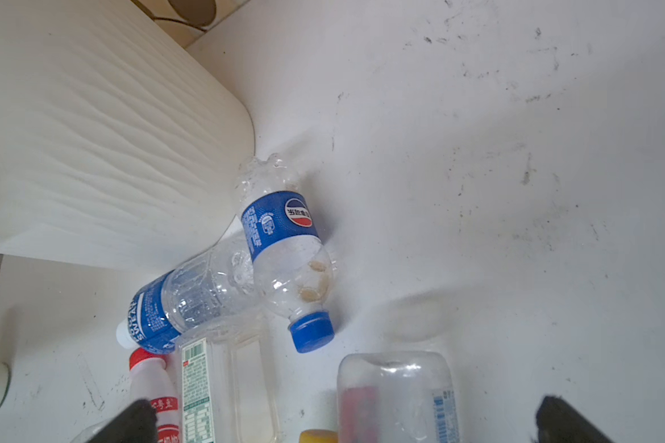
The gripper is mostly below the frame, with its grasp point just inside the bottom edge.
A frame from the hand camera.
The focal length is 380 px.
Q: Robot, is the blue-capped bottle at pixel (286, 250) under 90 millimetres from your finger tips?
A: no
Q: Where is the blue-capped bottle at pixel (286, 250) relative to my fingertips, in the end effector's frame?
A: left by 44 millimetres, then down by 68 millimetres, then forward by 180 millimetres
